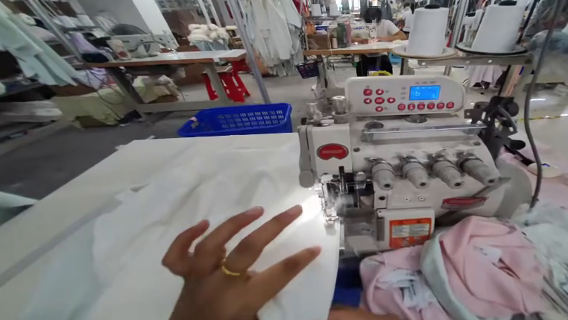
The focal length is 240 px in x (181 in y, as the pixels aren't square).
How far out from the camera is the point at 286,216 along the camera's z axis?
8.71 inches

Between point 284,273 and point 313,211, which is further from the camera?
point 313,211

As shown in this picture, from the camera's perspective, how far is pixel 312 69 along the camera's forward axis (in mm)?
2069

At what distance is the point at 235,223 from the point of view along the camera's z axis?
8.80 inches

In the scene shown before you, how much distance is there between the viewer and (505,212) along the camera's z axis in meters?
0.283

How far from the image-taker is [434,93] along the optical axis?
0.254 metres

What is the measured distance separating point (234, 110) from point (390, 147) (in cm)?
207.4

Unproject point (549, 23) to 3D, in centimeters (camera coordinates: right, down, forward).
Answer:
(47.1, -32.2, 27.2)

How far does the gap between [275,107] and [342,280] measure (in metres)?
1.960

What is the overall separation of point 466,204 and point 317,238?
196mm

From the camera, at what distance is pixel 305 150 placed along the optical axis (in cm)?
26.1

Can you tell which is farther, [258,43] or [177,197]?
[258,43]

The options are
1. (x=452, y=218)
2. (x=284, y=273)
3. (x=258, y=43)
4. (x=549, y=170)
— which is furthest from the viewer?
(x=258, y=43)

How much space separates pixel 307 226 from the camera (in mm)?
294

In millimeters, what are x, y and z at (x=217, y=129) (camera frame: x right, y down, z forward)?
(-567, -374, 2336)

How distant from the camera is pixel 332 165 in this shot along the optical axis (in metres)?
0.263

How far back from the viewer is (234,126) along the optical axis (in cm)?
237.2

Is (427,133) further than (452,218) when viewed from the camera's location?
No

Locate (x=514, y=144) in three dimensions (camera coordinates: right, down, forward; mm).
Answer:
(278, -18, 229)

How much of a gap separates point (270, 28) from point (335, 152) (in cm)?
257.9

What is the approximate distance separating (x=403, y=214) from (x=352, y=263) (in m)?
0.134

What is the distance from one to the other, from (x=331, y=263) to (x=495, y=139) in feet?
0.930

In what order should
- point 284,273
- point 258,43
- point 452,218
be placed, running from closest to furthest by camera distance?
point 284,273 → point 452,218 → point 258,43
